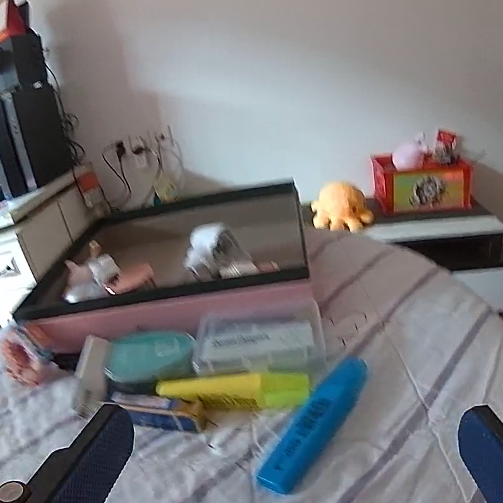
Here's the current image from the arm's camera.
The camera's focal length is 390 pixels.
Query: Which side of the frame, left or right, would you cut away to lose the blue highlighter near 313,424 while keeping the small blue packet near 165,412?
Result: Right.
Query: To turn away from the teal oval case near 149,354, should the wrist camera pan right or left?
Result: Right.
Query: Seen by the camera, which item is not farther right, the blue highlighter near 313,424 or the small blue packet near 165,412?
Result: The small blue packet.
Query: If the robot kept only the left half of the image, would the part of the teal oval case near 149,354 still be visible?
Result: Yes.
